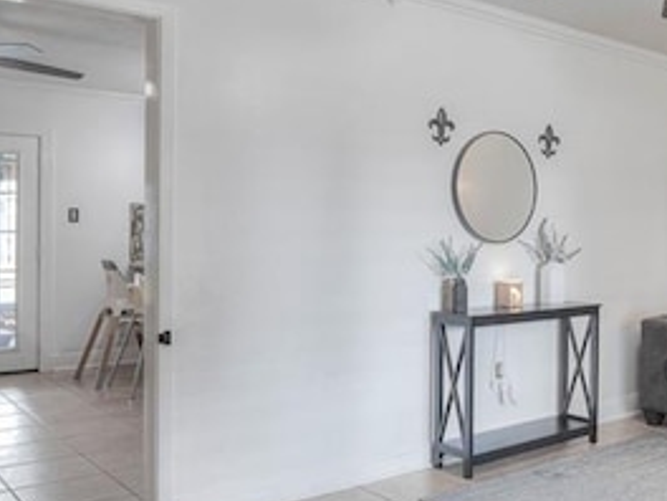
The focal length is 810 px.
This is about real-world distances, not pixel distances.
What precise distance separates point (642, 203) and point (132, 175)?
473cm

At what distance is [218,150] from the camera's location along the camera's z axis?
3.66 meters

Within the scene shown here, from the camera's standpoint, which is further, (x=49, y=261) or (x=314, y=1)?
(x=49, y=261)

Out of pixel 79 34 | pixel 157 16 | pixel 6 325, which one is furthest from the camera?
pixel 6 325

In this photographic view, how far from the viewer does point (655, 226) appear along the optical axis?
5.39m

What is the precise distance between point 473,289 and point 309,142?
133 centimetres

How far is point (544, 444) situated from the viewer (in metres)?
4.36

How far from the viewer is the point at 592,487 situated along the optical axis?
3808mm

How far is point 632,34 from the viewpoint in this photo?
4.82m

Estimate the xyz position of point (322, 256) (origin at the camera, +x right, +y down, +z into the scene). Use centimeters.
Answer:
(-3, 3, 397)

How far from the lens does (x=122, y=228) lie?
26.0 feet

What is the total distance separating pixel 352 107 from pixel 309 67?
0.95ft

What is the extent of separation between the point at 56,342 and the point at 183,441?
4.40m

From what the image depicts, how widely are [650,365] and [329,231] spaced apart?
2338 millimetres

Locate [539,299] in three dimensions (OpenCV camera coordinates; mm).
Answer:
(1222, 296, 4686)

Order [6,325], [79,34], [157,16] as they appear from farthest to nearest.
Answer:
[6,325]
[79,34]
[157,16]

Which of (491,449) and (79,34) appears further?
(79,34)

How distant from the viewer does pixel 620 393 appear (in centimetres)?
521

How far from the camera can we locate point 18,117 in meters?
7.41

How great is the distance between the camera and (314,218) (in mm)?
3929

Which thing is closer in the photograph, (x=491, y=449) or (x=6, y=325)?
(x=491, y=449)

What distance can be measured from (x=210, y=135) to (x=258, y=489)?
62.2 inches

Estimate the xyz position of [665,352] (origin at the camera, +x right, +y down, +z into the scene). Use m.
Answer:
(2.06, 0.65, 4.78)
